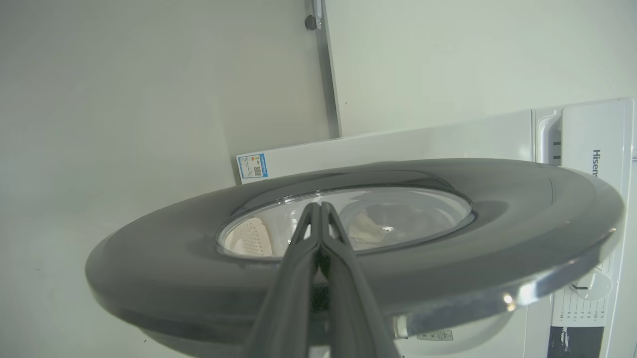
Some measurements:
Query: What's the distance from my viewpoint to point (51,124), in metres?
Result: 0.410 m
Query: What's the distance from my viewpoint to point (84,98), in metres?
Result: 0.456 m
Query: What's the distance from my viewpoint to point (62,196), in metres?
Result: 0.417 m
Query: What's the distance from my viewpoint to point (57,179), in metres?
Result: 0.413 m
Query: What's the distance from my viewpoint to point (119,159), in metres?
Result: 0.505 m
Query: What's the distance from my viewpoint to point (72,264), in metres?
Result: 0.421 m
